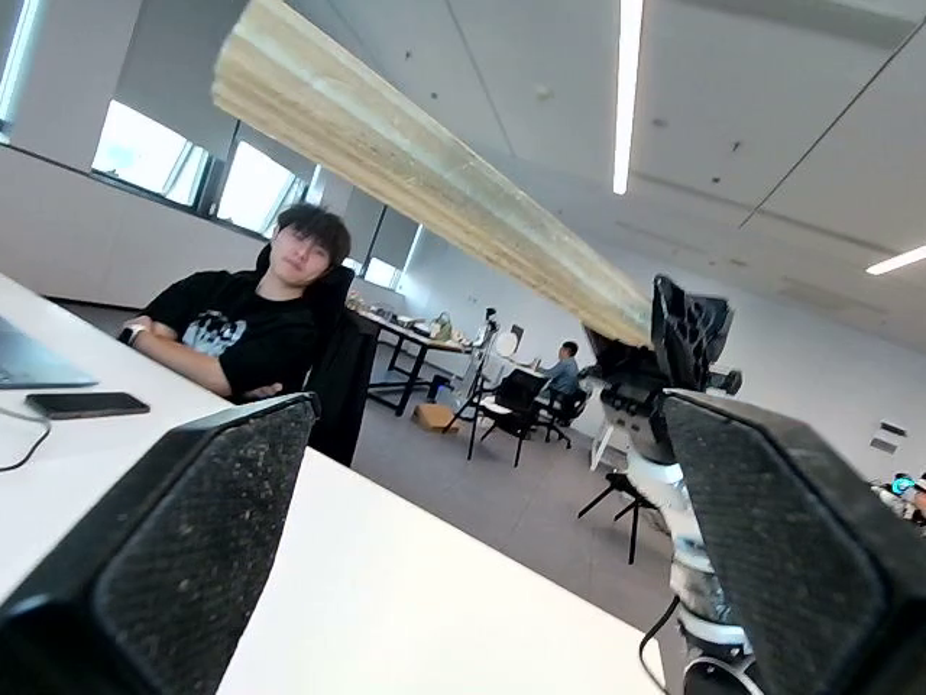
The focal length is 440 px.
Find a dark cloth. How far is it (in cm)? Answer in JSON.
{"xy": [262, 339], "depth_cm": 105.2}
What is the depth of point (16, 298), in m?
0.93
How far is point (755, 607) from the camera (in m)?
0.07
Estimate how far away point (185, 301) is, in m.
1.07
